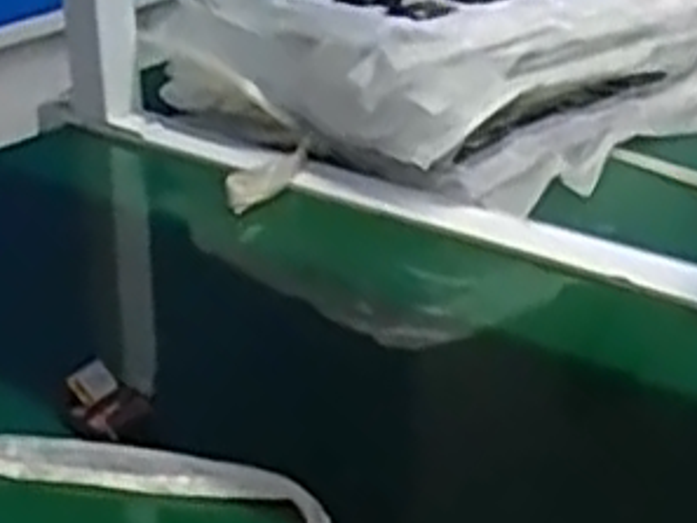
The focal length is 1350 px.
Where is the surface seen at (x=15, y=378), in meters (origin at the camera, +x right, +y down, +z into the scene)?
(-0.262, 0.092, 1.053)

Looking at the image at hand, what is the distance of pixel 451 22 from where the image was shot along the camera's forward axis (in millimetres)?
879

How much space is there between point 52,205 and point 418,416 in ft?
1.268

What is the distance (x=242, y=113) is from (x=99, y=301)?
21.5cm

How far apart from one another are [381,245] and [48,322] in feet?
1.008

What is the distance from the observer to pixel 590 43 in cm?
95.6

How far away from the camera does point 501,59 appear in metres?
0.879

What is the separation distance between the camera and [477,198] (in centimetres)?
88.8

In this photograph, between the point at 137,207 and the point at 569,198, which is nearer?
the point at 569,198

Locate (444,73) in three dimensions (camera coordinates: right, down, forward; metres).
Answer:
(0.061, -0.119, 0.863)

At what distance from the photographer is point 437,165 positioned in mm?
866

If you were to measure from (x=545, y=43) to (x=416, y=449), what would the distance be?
43.8 cm

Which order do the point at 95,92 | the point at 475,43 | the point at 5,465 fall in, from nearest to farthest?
the point at 5,465
the point at 475,43
the point at 95,92

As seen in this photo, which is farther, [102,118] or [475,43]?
[102,118]

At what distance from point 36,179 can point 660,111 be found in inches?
18.23

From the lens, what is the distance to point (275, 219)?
898mm

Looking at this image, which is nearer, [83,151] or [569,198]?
[569,198]

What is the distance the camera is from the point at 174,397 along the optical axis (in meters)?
1.144

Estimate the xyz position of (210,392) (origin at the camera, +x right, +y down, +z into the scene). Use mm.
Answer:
(-119, 113, 1158)

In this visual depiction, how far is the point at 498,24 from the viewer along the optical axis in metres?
0.882

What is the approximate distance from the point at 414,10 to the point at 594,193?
168mm

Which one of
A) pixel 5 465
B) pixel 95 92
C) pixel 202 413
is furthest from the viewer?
pixel 202 413

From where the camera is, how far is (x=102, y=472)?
614 mm
